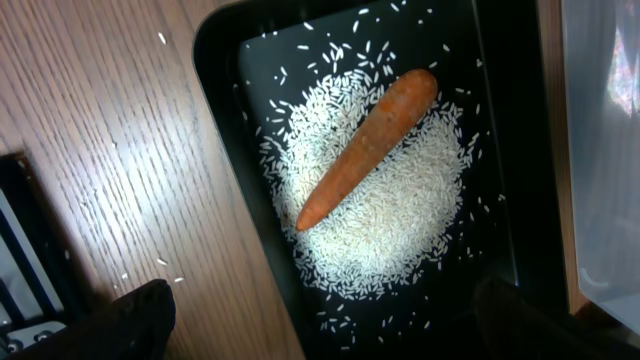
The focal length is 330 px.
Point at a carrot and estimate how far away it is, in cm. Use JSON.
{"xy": [398, 111], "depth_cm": 19.4}
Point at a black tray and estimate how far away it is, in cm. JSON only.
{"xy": [514, 233], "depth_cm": 25.2}
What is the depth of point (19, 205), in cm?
19.9
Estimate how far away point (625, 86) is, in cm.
21.9
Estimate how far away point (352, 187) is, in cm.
21.1
